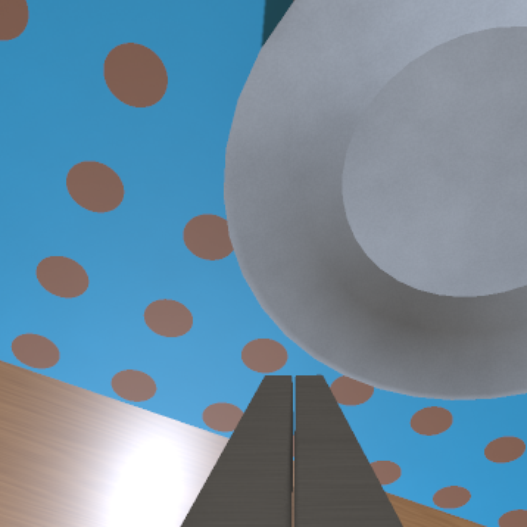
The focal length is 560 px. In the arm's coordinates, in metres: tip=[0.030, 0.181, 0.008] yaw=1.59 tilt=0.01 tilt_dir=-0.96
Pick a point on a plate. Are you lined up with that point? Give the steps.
Plate: pixel (499, 180)
Where the gripper would land: (297, 265)
Offset right in the picture ~ 0.068 m
Offset up in the picture ~ 0.027 m
Picture right, in the arm's axes = (cos(yaw), sin(yaw)) = (cos(1.59), sin(1.59)) = (-0.019, 1.000)
Picture up, in the arm's axes = (-sin(yaw), cos(yaw)) = (-1.000, -0.019)
Move = offset right * picture right + offset up * picture up = 0.068 * (-0.019, 1.000) + 0.027 * (-1.000, -0.019) = (-0.028, 0.067) m
Target = tip + move = (0.030, 0.181) + (-0.028, 0.067) = (0.002, 0.248) m
Distance to move = sqrt((-0.028)**2 + 0.067**2) = 0.073 m
Lined up (within 0.02 m)? 0.073 >= 0.02, so no
